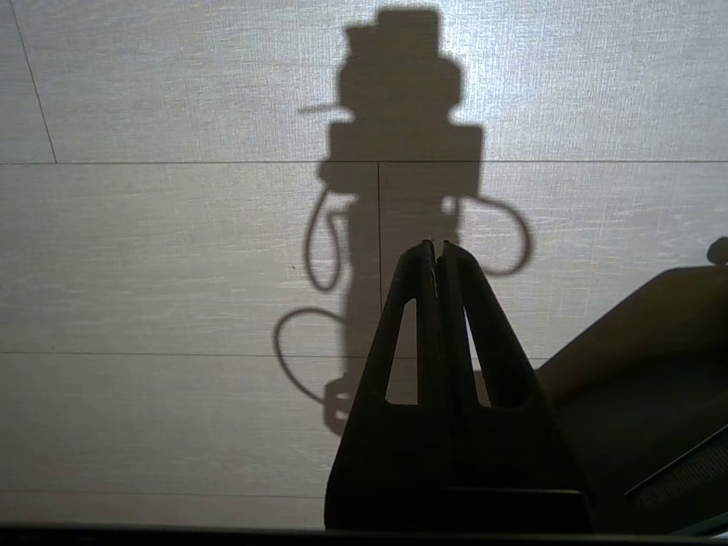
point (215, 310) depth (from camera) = 50.6 centimeters
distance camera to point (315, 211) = 45.8 centimeters
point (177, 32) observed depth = 41.2 centimeters
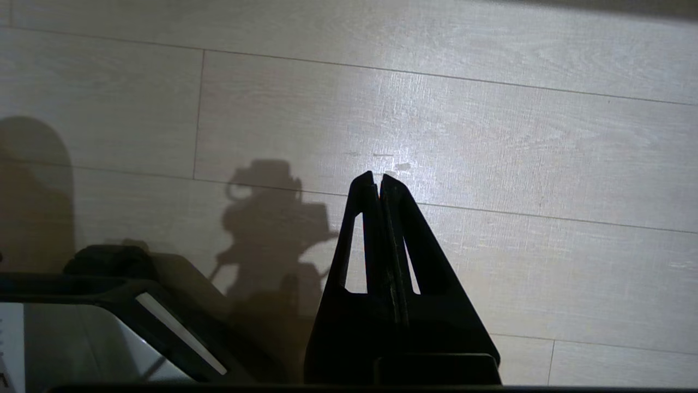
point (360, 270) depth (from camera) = 55.6 centimeters
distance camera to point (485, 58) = 54.6 centimeters
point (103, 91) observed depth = 54.0 centimeters
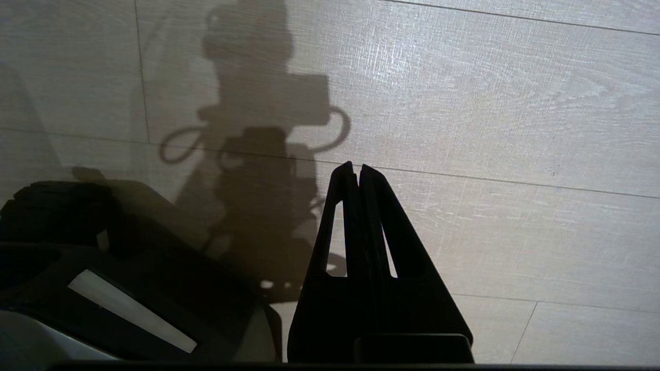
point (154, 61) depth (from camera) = 40.0 centimeters
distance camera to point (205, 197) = 47.0 centimeters
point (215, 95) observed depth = 41.6 centimeters
